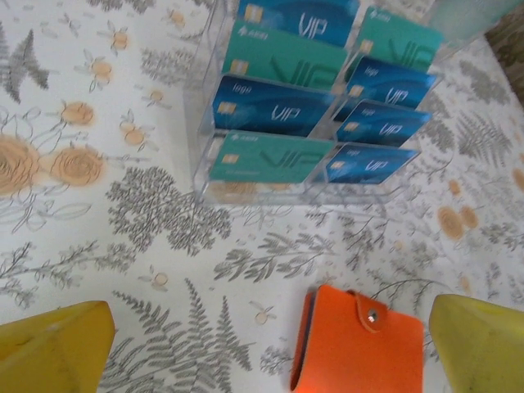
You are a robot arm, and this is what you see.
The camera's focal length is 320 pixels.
**What advance is still needed to bring the fingertips level with the credit cards located at [282, 107]?**
15.6 centimetres

**Sideways, where's the credit cards located at [282, 107] compared to the fingertips?**
1.0 centimetres right

